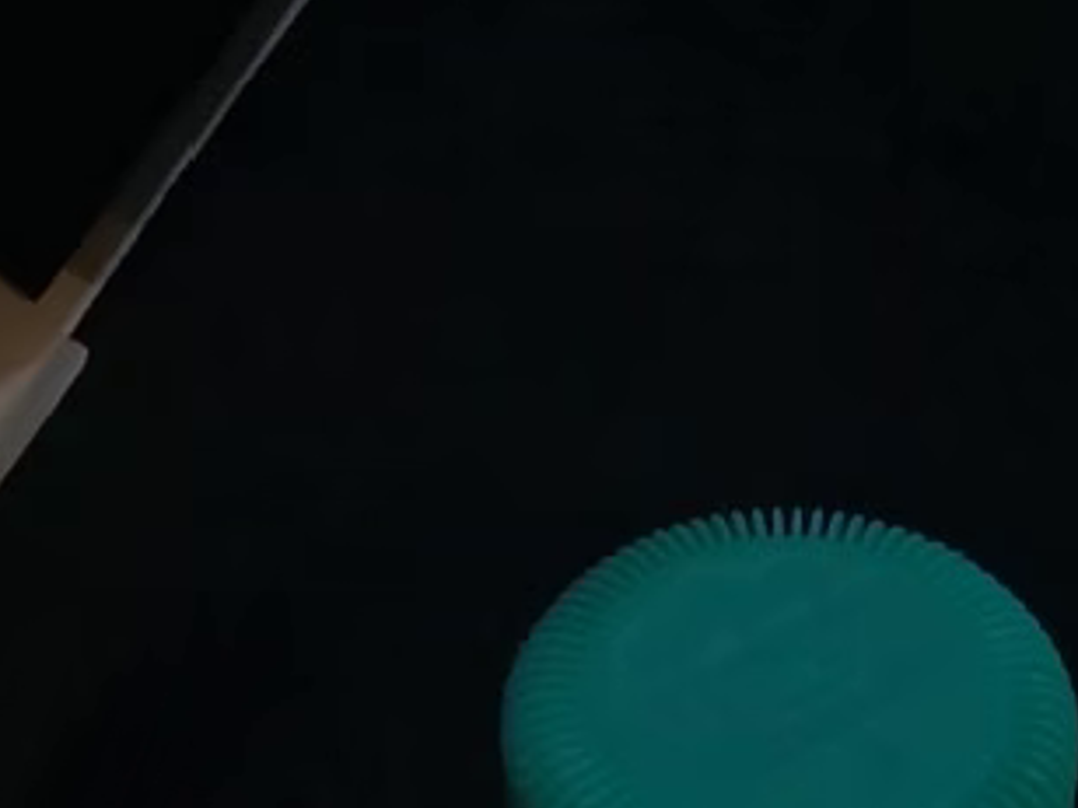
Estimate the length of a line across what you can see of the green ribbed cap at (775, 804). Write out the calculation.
Real size: about 2.9 cm
Opposite edges: (512, 804), (1072, 804)
Size in pixels = 1072 - 512 = 560 px
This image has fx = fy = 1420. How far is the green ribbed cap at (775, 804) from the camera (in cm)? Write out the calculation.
Distance = focal length * real size / size in pixels = 1420 * 2.9 / 560 = 7.4 cm
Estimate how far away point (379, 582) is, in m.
0.592
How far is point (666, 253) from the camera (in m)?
0.611
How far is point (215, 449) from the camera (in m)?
0.603
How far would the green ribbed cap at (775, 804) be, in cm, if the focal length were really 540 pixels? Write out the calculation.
Distance = focal length * real size / size in pixels = 540 * 2.9 / 560 = 2.8 cm
